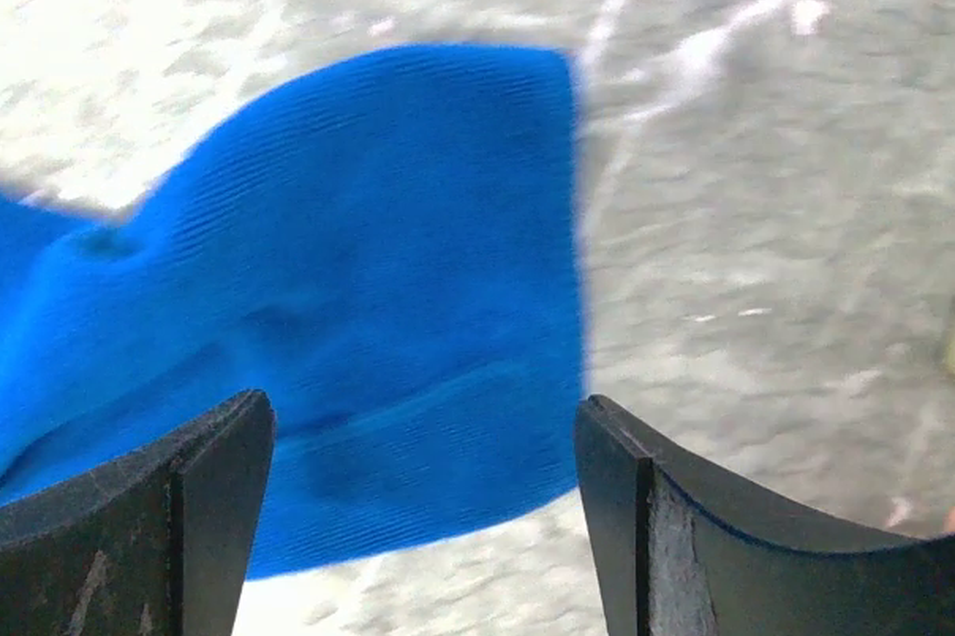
Prompt: 8.6 centimeters forward along the gripper axis — would that still leave it short of the blue towel at [335, 269]? Return a boolean.
Response: False

Prompt: Verify: TCP axis passes within 5 centimeters of the blue towel at [335, 269]. Return a boolean.
Response: True

